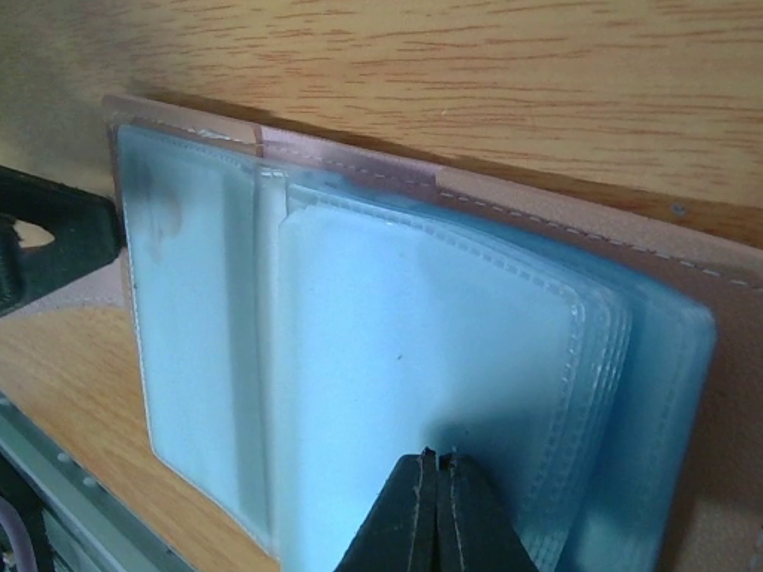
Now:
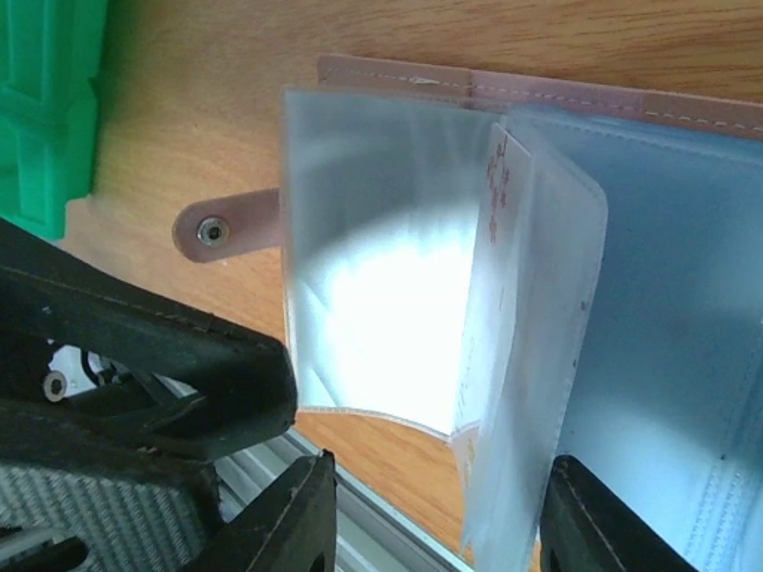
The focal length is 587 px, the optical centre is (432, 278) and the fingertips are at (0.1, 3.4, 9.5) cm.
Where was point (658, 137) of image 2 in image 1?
[435, 223]
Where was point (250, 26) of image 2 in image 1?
[40, 44]
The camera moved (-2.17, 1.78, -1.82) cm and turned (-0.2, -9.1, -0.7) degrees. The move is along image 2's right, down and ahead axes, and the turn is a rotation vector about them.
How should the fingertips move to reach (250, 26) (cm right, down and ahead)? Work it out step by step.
Match in image 1: (40, 44)
Lens distortion: small
Corrected for the turn = (40, 44) rotated by (0.2, 9.1, 0.7) degrees = (165, 58)
Disparity in x = 165 − 250 = -85 px
Pixels from centre = 165 − 432 = -267 px
Depth = (focal length × move right − pixels from centre × move ahead) / disparity = (587 × (-2.17) − (-267) × (-1.82)) / (-85) = (-1273.79 − 485.94) / (-85) = -1759.73 / (-85) = 20.7 cm
Right of the camera = (x − centre x) × depth / focal length = (250 − 432) × 20.7 / 587 = -6.4 cm
Down from the camera = (y − centre y) × depth / focal length = (26 − 278) × 20.7 / 587 = -8.9 cm
From the fingertips = (right, down, depth) − fingertips = (-6.4, -8.9, 20.7) − (0.1, 3.4, 9.5) = (-6.5, -12.3, 11.2) cm
Would closing now pinch that exact spot? no
